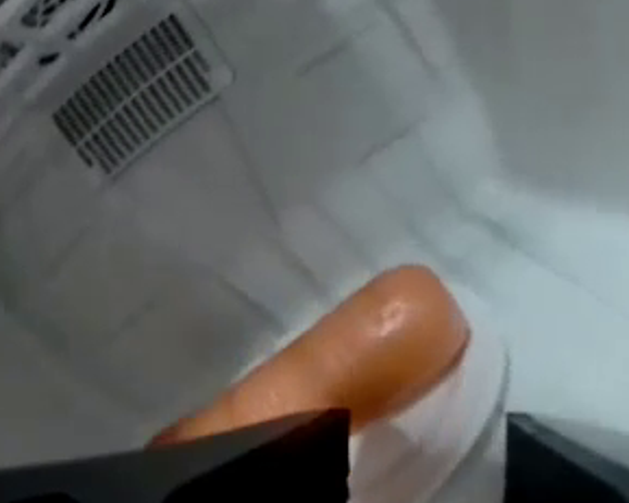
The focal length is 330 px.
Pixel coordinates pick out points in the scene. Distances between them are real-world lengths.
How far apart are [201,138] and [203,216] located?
4.1 centimetres

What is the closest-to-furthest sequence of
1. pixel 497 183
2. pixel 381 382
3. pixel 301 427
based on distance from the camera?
pixel 301 427
pixel 381 382
pixel 497 183

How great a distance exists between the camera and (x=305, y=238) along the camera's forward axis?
196 millimetres

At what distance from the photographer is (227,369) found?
217 mm

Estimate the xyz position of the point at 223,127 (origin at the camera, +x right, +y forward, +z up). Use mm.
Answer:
(-50, 173, 64)

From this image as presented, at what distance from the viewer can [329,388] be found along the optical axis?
11.1 cm

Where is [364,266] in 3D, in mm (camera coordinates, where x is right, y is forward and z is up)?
(30, 203, -10)

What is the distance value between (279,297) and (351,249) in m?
0.052

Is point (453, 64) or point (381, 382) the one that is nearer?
point (381, 382)

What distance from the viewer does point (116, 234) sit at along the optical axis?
18.5 centimetres

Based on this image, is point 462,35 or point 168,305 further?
point 168,305

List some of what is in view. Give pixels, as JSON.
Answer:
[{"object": "white plate", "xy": [427, 454]}, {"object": "orange sausage", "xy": [355, 360]}]

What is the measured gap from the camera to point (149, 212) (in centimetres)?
18.3

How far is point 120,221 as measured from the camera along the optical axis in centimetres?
18.3

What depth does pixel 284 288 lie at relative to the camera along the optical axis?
0.670 ft

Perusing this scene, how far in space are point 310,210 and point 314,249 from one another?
24 mm

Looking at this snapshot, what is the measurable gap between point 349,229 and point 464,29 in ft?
0.448

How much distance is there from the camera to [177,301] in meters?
0.200
